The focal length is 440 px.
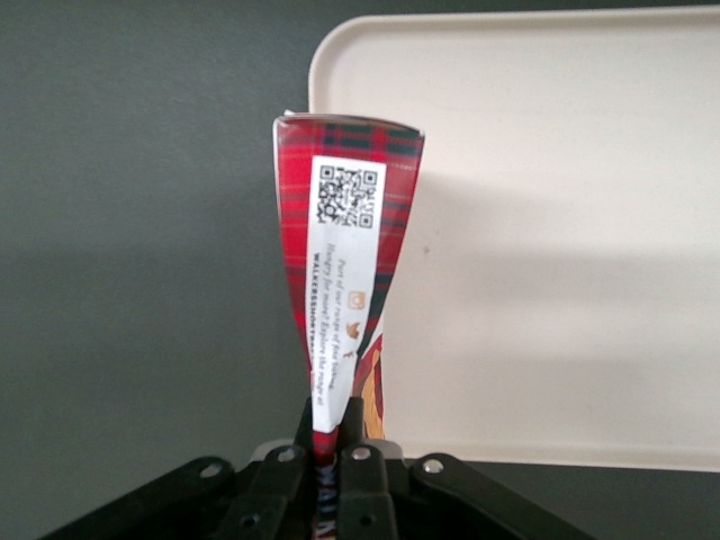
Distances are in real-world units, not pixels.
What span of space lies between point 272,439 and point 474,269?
7.17 inches

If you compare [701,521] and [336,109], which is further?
[701,521]

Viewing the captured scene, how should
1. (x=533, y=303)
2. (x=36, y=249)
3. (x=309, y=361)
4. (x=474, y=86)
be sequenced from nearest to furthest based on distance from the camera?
(x=309, y=361) < (x=474, y=86) < (x=533, y=303) < (x=36, y=249)

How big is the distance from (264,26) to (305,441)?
9.26 inches

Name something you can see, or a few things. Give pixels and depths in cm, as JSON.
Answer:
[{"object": "box", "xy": [343, 282], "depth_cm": 11.5}]

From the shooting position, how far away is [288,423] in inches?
11.96

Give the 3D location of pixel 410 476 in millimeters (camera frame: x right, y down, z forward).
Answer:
(12, 50, 108)

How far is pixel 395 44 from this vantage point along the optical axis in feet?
0.812

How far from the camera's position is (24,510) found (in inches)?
13.19

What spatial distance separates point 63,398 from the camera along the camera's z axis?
1.026 ft

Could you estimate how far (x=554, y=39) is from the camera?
0.790 ft

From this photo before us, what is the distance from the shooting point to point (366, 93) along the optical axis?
254 millimetres

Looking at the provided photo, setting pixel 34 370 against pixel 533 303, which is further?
pixel 34 370

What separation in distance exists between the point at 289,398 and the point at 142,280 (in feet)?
0.417

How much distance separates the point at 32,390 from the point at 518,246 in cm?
35.2

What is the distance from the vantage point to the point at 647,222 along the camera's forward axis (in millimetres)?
256

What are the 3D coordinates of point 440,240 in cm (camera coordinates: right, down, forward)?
(4.7, -2.2, 26.8)

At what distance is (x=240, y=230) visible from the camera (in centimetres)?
27.9
